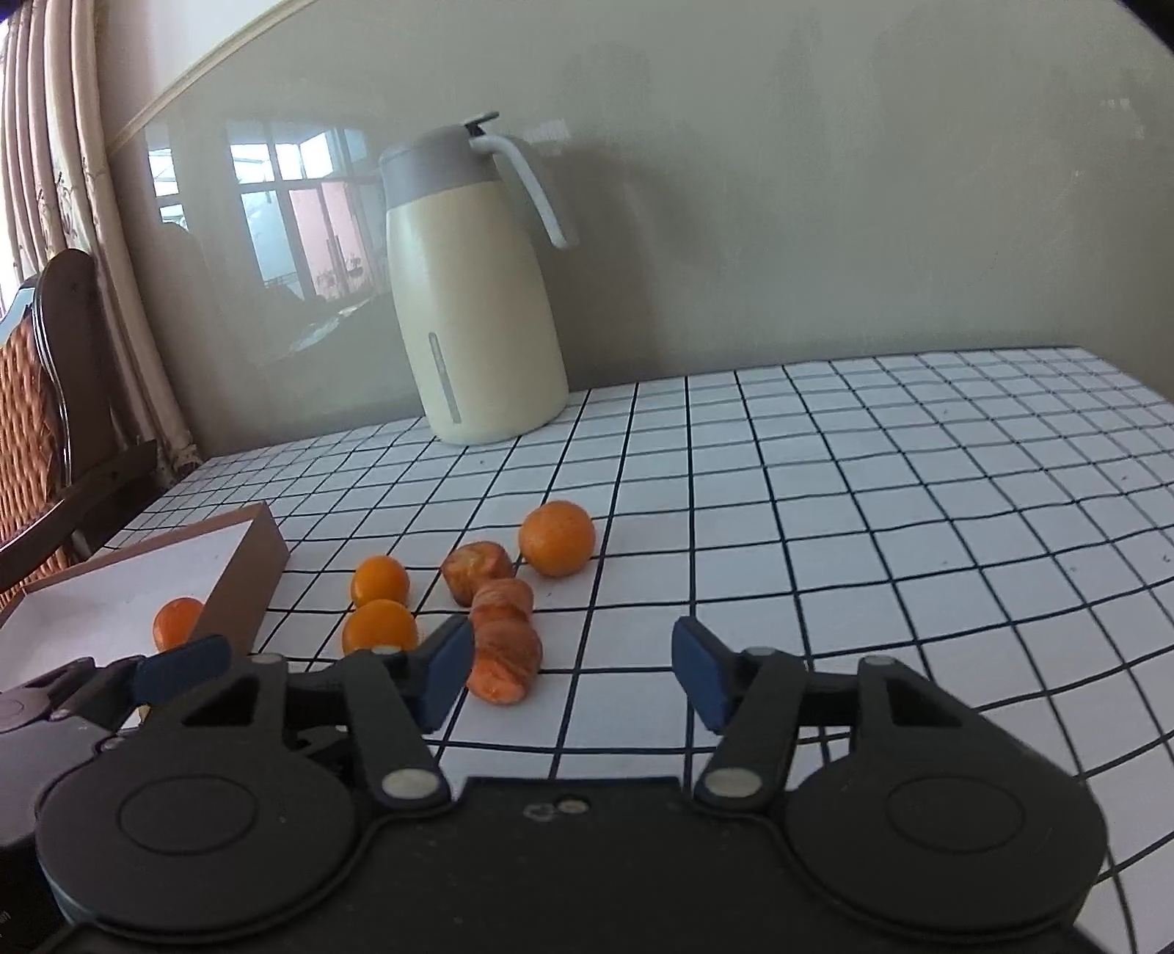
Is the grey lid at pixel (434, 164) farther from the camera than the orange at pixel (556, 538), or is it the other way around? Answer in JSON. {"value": "grey lid"}
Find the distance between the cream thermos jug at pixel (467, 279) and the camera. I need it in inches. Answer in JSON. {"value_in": 15.6}
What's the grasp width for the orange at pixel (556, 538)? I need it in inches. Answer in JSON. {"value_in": 1.5}
